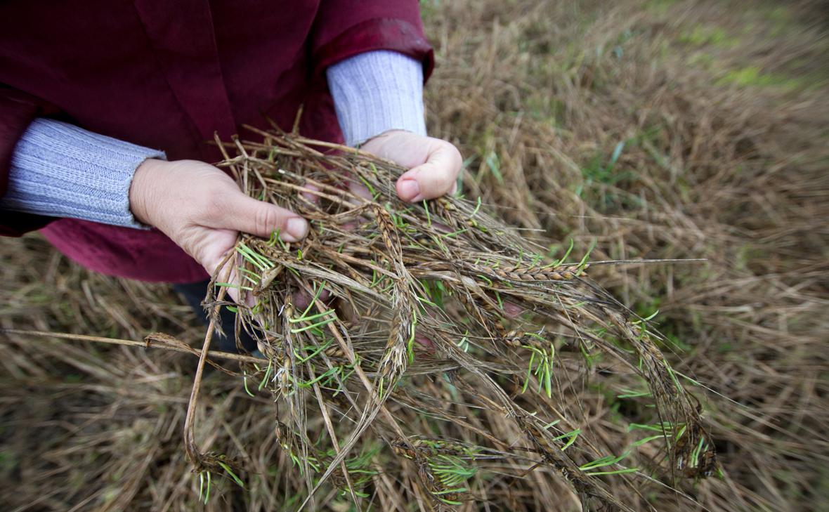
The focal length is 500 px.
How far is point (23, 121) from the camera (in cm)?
33.9
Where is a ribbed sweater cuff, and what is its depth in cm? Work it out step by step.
Pixel: (377, 95)
Edges: (331, 95), (422, 95)
Size in pixels = 422 - 331 = 91 px
Physical size ≈ 8.5 cm
Depth = focal length * physical size / size in pixels = 500 * 8.5 / 91 = 46.7 cm
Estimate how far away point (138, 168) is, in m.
0.38
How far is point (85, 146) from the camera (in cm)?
36.5
